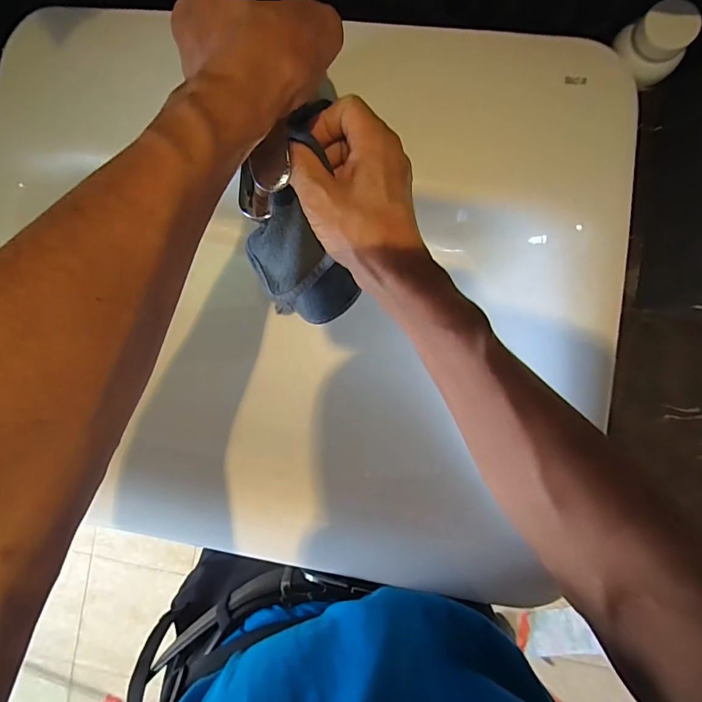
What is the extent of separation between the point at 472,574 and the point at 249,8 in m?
0.386

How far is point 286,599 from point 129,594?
1.159 metres

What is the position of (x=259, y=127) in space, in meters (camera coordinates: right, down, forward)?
(-0.043, -0.104, 0.184)

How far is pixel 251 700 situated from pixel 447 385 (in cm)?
18.8

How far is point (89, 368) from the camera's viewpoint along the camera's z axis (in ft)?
0.400

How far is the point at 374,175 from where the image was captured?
228mm

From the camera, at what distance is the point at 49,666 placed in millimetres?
1237

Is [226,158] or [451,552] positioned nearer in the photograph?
[226,158]

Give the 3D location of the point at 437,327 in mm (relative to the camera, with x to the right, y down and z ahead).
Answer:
(47, -15, 243)

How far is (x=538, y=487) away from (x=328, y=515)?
0.179 metres

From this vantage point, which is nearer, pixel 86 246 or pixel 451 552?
pixel 86 246

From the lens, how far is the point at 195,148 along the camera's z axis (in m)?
0.153

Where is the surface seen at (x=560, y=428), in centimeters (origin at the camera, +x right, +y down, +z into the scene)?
(11.4, 4.1, 24.9)

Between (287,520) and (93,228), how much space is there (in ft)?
0.952

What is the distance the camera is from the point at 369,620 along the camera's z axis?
0.253 m

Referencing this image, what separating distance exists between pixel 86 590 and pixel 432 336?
148.2cm

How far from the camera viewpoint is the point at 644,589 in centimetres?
23.1

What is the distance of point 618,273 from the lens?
0.334 metres

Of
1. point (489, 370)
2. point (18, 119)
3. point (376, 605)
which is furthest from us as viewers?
point (18, 119)

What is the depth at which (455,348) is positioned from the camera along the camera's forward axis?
9.62 inches

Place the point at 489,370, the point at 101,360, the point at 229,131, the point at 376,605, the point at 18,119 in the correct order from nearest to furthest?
the point at 101,360, the point at 229,131, the point at 489,370, the point at 376,605, the point at 18,119

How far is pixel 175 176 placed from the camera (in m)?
0.149
